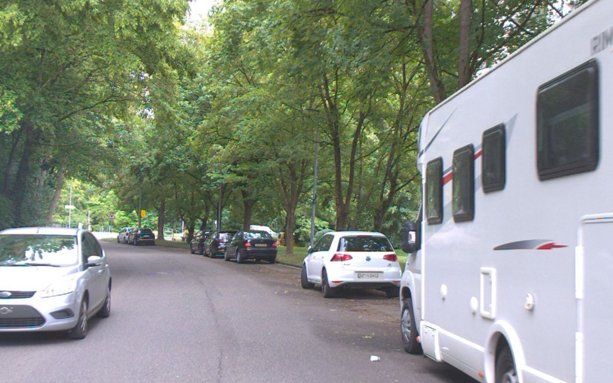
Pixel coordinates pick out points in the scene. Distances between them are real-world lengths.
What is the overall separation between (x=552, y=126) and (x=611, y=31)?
0.94m

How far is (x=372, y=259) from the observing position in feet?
57.7

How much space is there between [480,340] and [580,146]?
2.35 meters

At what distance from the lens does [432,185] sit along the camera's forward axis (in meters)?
8.47

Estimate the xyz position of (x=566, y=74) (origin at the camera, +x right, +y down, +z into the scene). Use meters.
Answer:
(1.64, -0.70, 5.08)

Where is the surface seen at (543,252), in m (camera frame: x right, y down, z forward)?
(1.61, 0.40, 5.43)

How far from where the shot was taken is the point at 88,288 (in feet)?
36.1

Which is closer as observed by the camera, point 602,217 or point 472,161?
point 602,217

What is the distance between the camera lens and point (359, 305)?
16.1m

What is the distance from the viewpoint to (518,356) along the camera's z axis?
238 inches

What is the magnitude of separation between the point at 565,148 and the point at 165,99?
1032 inches

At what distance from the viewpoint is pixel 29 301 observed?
10.4 m

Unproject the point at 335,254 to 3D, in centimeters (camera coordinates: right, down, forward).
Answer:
(65, 135, 1782)

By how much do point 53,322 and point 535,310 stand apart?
23.4 feet

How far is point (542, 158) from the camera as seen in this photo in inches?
215

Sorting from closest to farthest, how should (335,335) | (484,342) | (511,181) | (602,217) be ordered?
(602,217) < (511,181) < (484,342) < (335,335)

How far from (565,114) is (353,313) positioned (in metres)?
9.69

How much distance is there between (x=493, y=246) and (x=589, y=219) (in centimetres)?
177

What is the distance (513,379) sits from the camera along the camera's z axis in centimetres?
608

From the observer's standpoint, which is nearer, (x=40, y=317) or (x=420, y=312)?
(x=420, y=312)

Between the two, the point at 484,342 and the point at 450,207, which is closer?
the point at 484,342

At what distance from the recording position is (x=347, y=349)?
10.0 meters

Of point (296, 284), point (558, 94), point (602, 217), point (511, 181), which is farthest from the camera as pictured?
point (296, 284)
